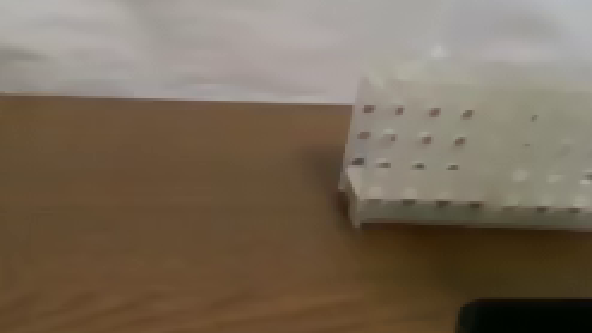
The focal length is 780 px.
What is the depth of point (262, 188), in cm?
52.1
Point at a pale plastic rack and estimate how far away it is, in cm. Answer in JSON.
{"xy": [490, 144], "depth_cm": 47.5}
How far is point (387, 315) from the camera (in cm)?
41.3
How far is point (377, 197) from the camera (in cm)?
48.4
